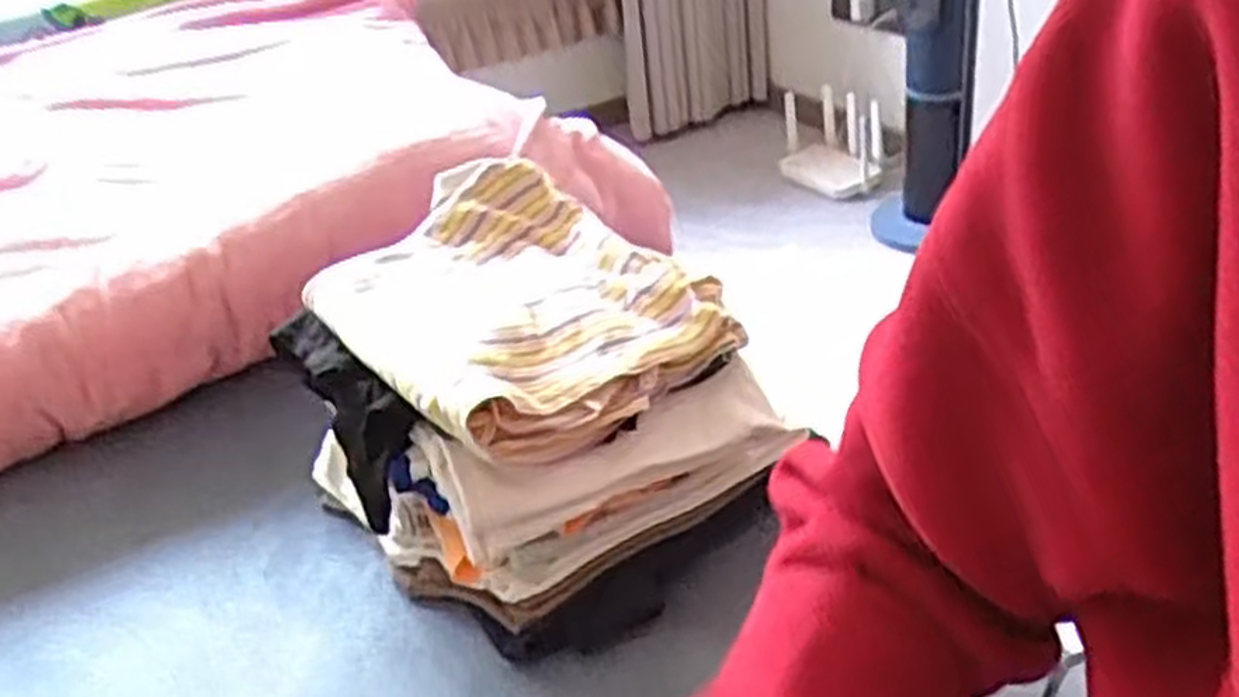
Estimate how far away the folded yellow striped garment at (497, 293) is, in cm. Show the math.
Edges: (435, 178), (657, 400)
Actual span ≈ 19.2 cm
Span in pixels = sqrt((657 - 435)^2 + (400 - 178)^2) = 314 px
Focal length ≈ 1050 px
Distance from the camera = focal length * actual span / span in pixels = 1050 * 19.2 / 314 = 64.2 cm
